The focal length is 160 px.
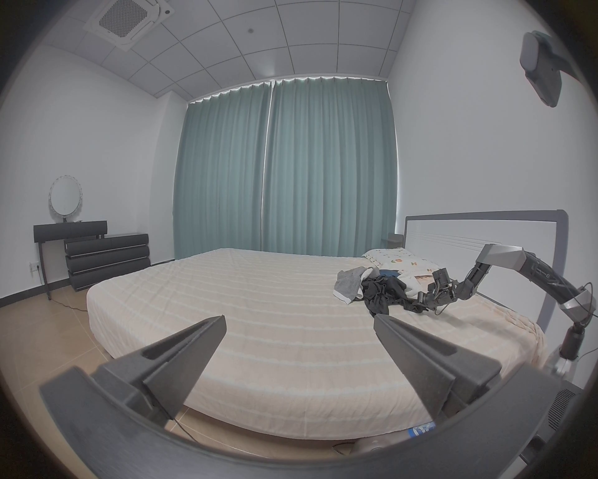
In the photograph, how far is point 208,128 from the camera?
6.722ft

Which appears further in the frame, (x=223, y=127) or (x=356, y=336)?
(x=223, y=127)

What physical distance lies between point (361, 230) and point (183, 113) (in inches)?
138.88

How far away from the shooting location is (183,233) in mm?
2308

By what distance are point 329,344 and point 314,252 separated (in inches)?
64.22

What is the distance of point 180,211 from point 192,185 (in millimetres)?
484

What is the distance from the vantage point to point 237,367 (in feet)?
1.001

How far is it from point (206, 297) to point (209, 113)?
114.88 inches

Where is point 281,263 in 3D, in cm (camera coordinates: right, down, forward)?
(-13.7, 19.1, 130.2)

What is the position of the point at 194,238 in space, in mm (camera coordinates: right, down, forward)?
(-1644, -18, 2286)

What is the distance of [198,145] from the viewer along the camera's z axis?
210.2 cm

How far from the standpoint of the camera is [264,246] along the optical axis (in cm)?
211.7

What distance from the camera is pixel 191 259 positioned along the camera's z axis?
1.198 m

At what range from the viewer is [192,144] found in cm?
211.2

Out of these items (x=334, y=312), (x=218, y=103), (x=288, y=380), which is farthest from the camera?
(x=218, y=103)

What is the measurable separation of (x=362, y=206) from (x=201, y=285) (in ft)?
6.024

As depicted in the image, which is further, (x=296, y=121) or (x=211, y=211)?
(x=211, y=211)

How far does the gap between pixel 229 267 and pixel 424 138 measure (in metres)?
1.983

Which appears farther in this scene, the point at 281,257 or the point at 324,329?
the point at 281,257

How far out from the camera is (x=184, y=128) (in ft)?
6.899

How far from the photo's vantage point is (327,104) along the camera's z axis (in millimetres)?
1772

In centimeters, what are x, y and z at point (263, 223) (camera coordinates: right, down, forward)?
(-46.3, -21.4, 207.1)

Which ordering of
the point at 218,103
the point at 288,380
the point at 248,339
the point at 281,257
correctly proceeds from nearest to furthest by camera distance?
the point at 288,380, the point at 248,339, the point at 281,257, the point at 218,103
